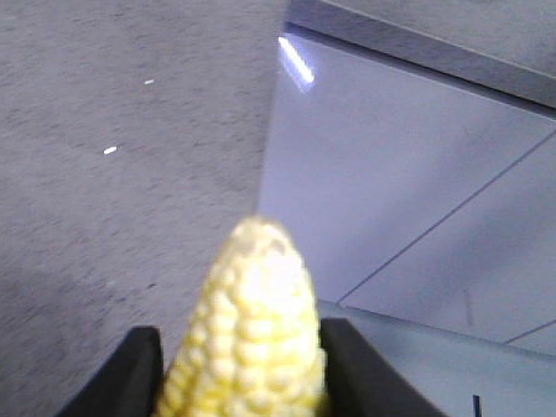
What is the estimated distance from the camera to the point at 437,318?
132.6 cm

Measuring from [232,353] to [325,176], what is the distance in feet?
2.669

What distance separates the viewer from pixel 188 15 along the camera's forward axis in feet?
1.819

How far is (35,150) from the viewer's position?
430mm

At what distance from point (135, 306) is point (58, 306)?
0.160 feet

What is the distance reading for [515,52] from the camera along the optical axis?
705 mm

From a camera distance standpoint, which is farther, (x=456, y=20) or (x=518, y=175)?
(x=518, y=175)

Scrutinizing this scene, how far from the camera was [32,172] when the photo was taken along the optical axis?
421 mm

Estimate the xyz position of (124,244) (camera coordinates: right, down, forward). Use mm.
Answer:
(-106, 25, 419)

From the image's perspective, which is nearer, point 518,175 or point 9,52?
point 9,52

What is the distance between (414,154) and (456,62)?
172 millimetres

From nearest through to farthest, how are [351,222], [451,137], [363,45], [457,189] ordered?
[363,45] → [451,137] → [457,189] → [351,222]

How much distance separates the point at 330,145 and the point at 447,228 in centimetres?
28.5

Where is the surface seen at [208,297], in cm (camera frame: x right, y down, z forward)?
(-1.1, 1.4, 9.8)

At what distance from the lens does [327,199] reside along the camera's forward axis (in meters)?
0.952

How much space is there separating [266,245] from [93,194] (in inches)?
14.07

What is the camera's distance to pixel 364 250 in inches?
42.79

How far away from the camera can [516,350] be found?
157.4 cm

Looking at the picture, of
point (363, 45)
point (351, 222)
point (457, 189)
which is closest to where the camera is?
point (363, 45)

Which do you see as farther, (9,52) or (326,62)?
(326,62)

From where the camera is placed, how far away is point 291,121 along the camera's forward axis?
2.615ft

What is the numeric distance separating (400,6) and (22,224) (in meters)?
0.466

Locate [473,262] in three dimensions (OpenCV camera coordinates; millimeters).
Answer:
(339, 95, 1095)
